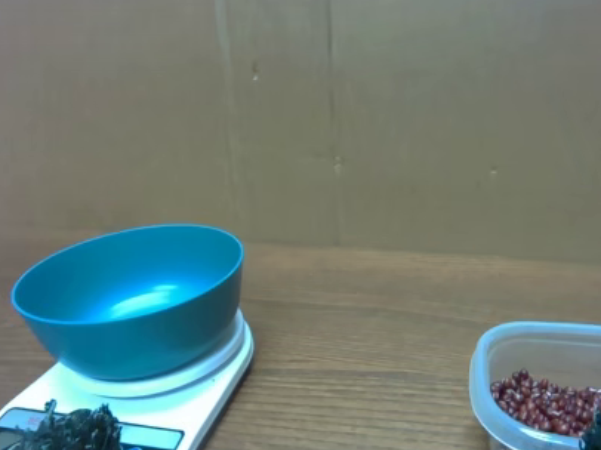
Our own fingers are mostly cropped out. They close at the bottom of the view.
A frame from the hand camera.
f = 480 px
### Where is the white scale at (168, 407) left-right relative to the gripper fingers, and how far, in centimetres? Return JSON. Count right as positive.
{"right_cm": -13.3}

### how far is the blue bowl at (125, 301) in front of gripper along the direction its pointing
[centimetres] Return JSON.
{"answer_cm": 30.6}

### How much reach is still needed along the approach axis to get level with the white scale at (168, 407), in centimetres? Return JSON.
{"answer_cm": 19.4}

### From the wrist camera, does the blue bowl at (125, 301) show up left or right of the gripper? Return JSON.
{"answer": "left"}

